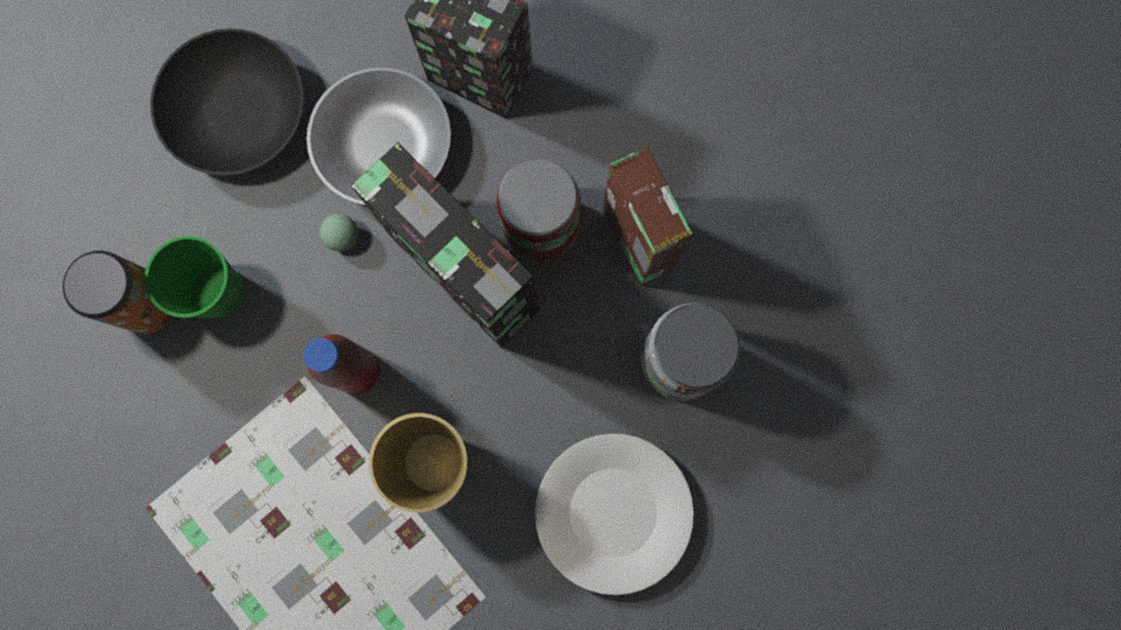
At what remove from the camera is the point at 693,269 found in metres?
1.064

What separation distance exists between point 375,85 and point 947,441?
0.713 meters

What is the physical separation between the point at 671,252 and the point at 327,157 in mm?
392

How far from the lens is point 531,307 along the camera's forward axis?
0.995 meters

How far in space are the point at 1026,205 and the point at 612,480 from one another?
0.536 m

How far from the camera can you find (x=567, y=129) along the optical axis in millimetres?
1088

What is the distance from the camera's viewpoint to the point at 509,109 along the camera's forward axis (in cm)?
108.2

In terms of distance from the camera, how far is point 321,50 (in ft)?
3.617

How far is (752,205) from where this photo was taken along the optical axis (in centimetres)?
107.4

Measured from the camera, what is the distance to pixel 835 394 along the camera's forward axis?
1044mm

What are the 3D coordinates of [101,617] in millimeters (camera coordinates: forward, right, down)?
(1014, -468, 308)

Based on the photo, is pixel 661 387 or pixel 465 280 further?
pixel 661 387

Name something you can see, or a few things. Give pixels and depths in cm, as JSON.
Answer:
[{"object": "cup", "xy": [418, 463], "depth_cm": 103.1}, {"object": "bowl", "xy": [375, 125], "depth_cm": 108.5}]

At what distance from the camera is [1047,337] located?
1051 mm

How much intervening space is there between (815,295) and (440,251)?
0.423 m

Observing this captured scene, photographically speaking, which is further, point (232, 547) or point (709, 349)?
point (232, 547)

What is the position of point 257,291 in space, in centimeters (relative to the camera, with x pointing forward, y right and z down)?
(106.3, -32.3, -2.5)

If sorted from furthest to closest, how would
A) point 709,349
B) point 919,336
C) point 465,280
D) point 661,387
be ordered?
point 919,336 → point 661,387 → point 709,349 → point 465,280
